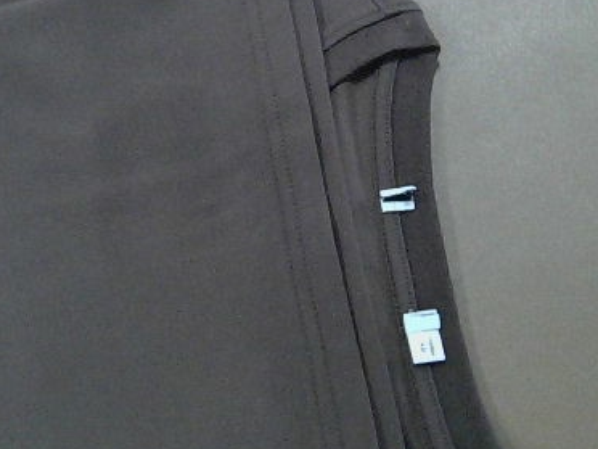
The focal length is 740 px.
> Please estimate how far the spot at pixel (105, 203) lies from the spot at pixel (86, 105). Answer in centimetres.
4.9
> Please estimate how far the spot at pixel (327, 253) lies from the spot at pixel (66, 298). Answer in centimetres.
11.5
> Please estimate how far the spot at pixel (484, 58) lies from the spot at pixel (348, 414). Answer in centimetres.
15.1
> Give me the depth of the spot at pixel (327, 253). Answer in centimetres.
29.5
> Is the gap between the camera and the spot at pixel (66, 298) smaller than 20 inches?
yep
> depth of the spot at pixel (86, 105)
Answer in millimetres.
335
